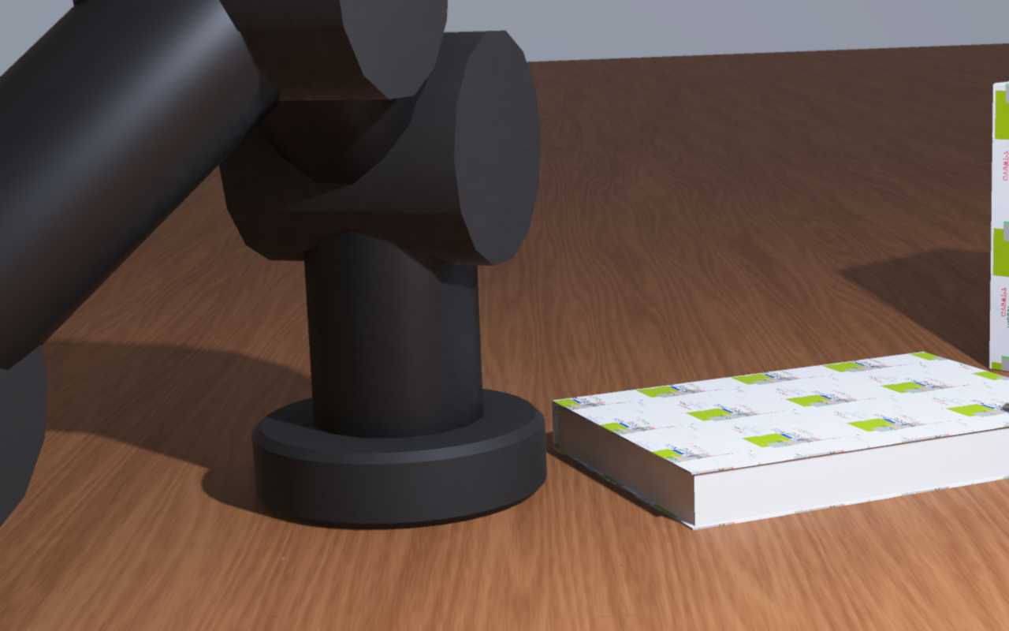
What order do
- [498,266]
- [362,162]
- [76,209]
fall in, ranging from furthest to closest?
[498,266]
[362,162]
[76,209]

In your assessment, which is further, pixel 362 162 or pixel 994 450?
pixel 994 450

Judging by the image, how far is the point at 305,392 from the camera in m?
1.048

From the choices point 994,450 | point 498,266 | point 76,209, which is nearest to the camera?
point 76,209

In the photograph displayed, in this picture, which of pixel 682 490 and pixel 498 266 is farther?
pixel 498 266

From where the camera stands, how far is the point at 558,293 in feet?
4.428

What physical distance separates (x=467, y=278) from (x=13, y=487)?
23.7cm

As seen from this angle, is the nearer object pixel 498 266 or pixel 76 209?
pixel 76 209

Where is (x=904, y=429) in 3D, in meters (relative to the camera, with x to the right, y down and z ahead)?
(0.185, 0.053, 0.810)

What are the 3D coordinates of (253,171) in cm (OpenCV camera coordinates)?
(-11.1, -6.4, 77.9)

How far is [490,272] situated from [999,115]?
0.545 m

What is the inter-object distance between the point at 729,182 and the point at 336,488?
1.314 metres

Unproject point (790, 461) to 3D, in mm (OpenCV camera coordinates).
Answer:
(126, 64, 773)

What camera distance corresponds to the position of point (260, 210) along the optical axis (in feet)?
2.579

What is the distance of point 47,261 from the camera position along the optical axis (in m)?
0.639

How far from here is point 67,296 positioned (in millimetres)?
654

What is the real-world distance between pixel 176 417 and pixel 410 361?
256 millimetres

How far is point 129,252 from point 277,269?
84.2 centimetres

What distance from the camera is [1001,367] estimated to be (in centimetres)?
103.1

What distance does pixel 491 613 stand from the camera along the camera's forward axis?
2.192ft

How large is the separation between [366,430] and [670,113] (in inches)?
92.80

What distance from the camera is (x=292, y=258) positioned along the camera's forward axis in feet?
2.694

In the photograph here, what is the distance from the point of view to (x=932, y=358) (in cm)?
95.5
